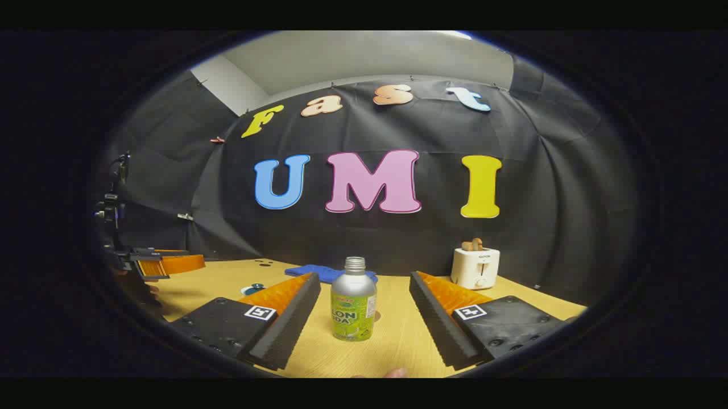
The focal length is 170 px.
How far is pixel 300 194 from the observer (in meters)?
0.703

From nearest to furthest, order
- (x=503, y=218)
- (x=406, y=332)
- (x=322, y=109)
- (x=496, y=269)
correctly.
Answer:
(x=406, y=332), (x=496, y=269), (x=503, y=218), (x=322, y=109)

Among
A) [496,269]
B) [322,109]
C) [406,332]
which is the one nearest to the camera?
[406,332]

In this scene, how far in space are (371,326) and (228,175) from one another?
2.976 ft

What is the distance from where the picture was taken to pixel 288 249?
738 mm

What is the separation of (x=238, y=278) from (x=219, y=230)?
1.213ft

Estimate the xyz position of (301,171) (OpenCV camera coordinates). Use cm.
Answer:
(-27.6, -23.2, 69.8)

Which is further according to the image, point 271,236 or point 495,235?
point 271,236

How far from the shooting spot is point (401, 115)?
61.4cm

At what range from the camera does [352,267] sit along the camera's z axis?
24.1 centimetres

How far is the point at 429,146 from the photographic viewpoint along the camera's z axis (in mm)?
599

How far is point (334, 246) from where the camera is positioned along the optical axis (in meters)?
0.692

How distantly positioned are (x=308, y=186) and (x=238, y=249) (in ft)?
1.826

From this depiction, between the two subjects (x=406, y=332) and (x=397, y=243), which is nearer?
(x=406, y=332)

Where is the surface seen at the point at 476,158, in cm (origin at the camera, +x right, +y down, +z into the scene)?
(46.5, -28.1, 55.3)

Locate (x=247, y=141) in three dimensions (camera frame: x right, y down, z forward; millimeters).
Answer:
(-604, -448, 624)

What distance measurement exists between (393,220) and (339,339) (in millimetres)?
503

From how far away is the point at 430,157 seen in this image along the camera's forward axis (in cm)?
60.0

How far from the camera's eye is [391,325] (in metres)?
0.285

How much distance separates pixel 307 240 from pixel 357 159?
0.438 metres

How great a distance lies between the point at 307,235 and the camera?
0.712m

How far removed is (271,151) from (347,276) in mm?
821
